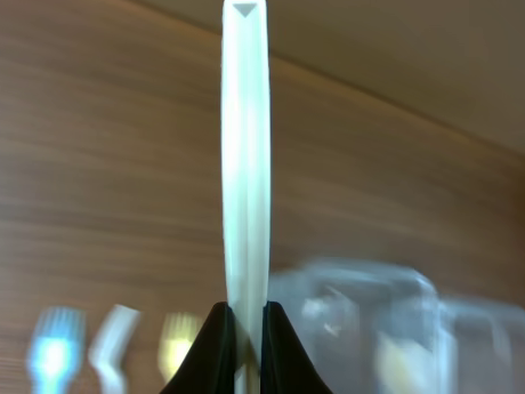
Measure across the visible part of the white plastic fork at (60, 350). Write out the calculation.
Physical size ~ 3.7 cm
Endpoints: (31, 348), (82, 353)
Apparent size = sqrt((82 - 31)**2 + (353 - 348)**2) = 51 px
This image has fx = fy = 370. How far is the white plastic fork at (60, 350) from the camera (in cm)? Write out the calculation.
Depth = focal length * physical size / apparent size = 370 * 3.7 / 51 = 26.8 cm
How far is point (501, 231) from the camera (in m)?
0.537
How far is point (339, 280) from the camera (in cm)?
40.6
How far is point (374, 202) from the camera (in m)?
0.453
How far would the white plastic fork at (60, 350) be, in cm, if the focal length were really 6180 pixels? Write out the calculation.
Depth = focal length * physical size / apparent size = 6180 * 3.7 / 51 = 448.4 cm
